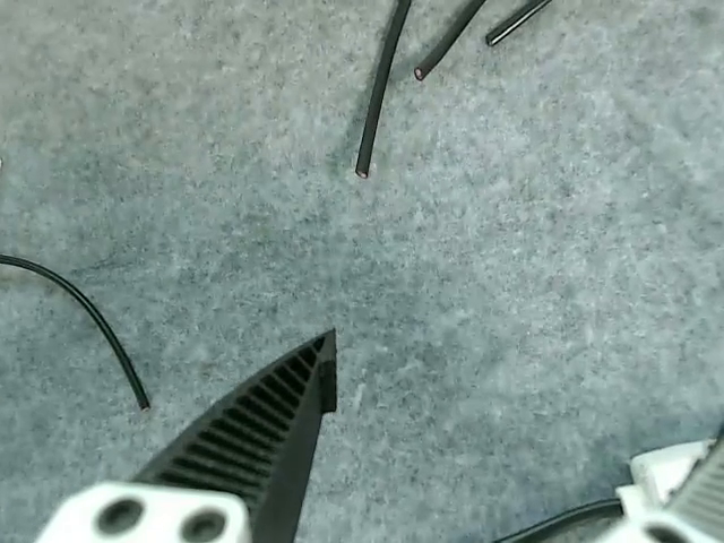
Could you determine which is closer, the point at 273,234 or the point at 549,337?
the point at 549,337

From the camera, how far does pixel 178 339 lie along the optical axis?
204mm

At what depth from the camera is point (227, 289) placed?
20.4 cm

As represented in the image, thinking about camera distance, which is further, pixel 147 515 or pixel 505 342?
pixel 505 342

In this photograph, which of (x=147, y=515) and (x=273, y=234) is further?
(x=273, y=234)

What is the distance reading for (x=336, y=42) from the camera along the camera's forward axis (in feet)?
0.715

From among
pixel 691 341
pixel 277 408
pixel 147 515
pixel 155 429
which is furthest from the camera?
pixel 155 429

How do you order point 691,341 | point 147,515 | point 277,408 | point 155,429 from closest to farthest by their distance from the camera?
point 147,515 < point 277,408 < point 691,341 < point 155,429

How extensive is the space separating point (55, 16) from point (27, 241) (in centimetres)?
10.9

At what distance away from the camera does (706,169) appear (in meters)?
0.188

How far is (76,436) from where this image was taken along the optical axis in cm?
20.3

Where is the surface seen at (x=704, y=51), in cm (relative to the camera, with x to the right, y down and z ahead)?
(13.2, -8.5, 19.6)

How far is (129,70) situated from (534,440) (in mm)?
227

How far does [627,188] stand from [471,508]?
12.9 centimetres

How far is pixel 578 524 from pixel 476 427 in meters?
0.045

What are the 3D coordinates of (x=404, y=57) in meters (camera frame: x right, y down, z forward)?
(0.018, -0.089, 0.213)

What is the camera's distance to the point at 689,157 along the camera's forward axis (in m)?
0.189

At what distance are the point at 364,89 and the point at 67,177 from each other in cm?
13.5

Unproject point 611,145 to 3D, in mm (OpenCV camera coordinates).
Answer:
(95, -48, 194)

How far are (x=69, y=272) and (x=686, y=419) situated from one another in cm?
24.2

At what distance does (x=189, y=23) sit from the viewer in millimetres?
230

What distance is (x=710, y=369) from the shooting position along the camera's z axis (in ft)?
0.578

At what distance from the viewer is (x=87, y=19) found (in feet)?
0.780
